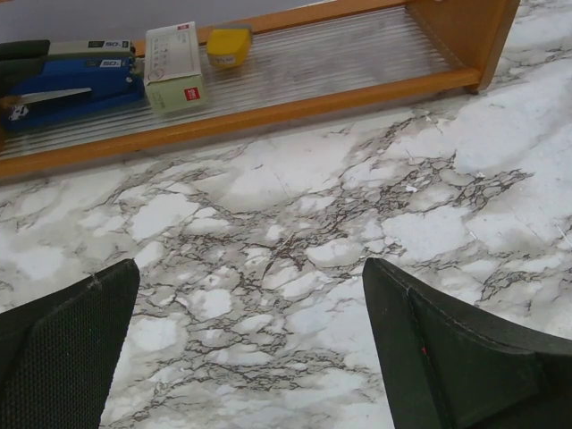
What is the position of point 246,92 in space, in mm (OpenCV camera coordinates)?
(-42, -127, 404)

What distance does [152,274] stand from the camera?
0.281 metres

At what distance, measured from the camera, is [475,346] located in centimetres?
7.2

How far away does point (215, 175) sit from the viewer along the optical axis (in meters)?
0.337

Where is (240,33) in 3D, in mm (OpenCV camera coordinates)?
(-48, -191, 407)

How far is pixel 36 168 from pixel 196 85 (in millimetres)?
166

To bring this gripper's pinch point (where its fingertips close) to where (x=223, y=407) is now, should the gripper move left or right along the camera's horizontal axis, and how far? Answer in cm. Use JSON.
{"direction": "left", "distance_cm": 2.2}

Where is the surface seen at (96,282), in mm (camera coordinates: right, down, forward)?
(-56, 20, 110)

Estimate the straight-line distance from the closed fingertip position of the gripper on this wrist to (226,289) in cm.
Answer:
12.7

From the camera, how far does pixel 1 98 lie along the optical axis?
1.248 ft

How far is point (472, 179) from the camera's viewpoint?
1.005 ft

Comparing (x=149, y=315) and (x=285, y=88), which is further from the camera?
(x=285, y=88)

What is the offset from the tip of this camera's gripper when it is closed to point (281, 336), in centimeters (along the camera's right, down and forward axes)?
(1.1, 5.7, 9.6)

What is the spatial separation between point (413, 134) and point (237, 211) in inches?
6.60

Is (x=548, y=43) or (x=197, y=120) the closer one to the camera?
(x=197, y=120)

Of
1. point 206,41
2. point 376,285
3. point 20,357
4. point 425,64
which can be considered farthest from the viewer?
point 206,41

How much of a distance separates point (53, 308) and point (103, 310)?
0.97 inches

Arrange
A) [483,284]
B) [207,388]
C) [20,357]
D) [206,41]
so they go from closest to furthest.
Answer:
[20,357] → [207,388] → [483,284] → [206,41]

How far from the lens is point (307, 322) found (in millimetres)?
248

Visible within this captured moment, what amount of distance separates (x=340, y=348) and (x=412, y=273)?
7.1 centimetres

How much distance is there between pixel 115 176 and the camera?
1.150 ft

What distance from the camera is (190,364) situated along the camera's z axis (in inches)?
9.39

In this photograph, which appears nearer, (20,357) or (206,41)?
(20,357)

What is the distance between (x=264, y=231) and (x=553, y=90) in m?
0.294

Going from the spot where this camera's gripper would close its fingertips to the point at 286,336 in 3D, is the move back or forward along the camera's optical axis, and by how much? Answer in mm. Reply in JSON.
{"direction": "forward", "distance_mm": 96}

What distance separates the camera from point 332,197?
0.309m

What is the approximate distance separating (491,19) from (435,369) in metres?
0.323
